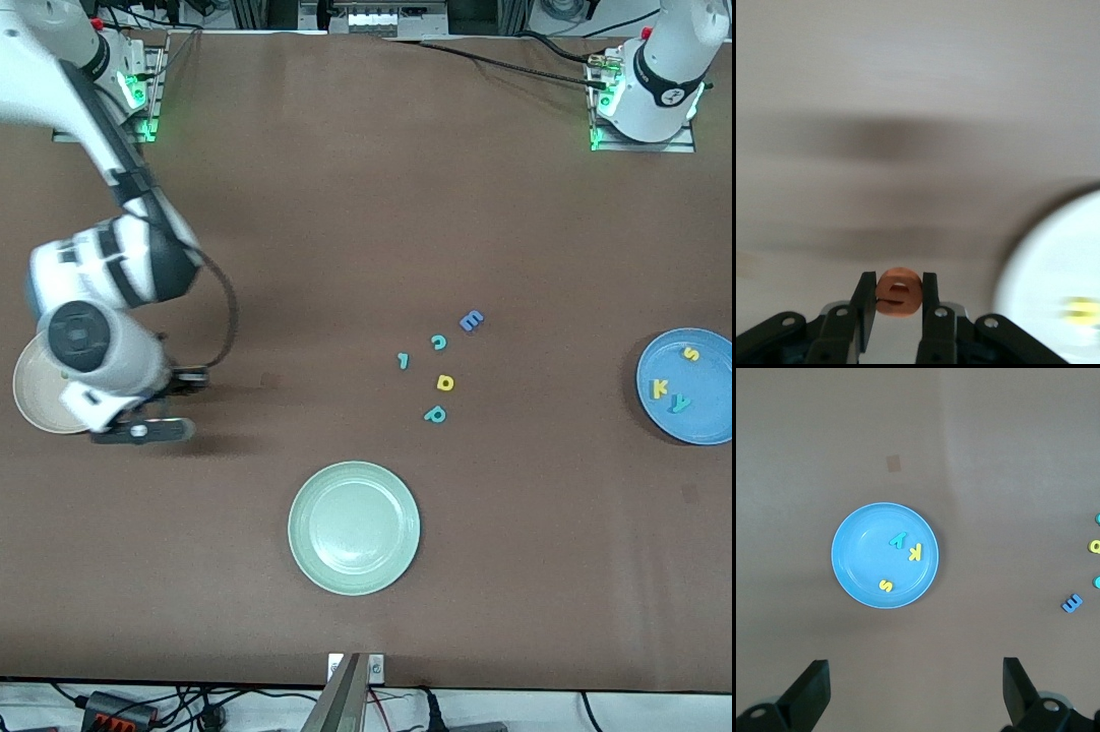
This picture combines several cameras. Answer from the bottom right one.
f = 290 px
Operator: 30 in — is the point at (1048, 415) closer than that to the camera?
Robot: yep
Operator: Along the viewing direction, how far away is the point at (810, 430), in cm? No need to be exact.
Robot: 55 cm, roughly.
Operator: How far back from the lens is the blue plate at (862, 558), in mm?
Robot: Maybe 569 mm.
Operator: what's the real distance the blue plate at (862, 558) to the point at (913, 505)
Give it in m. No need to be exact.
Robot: 0.14 m or so.
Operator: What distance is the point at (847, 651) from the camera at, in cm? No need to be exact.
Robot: 60 cm, roughly.
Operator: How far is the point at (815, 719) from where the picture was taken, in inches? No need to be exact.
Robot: 5 in.
